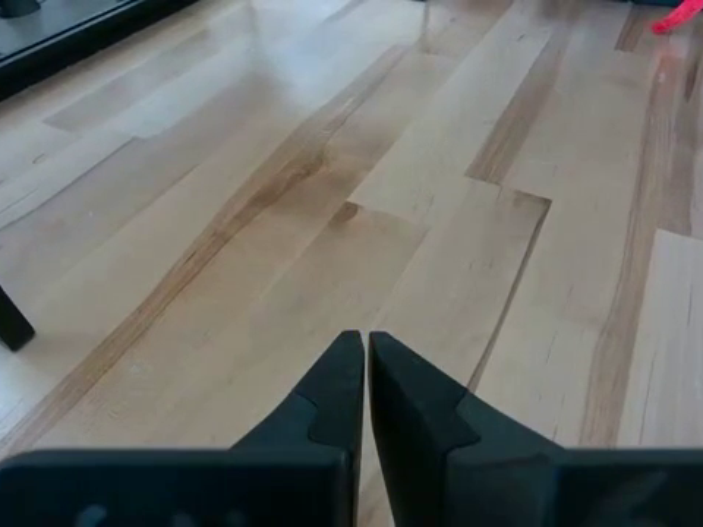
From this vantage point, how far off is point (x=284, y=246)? Around 8.4 in
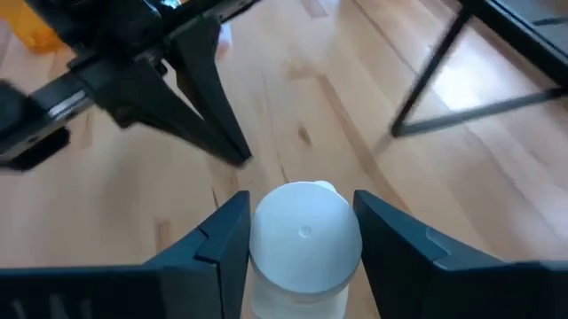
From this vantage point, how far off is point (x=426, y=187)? Around 9.0 in
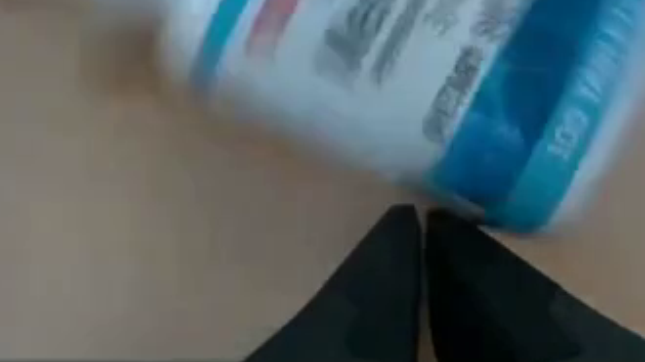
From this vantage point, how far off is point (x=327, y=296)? Around 2.9 in
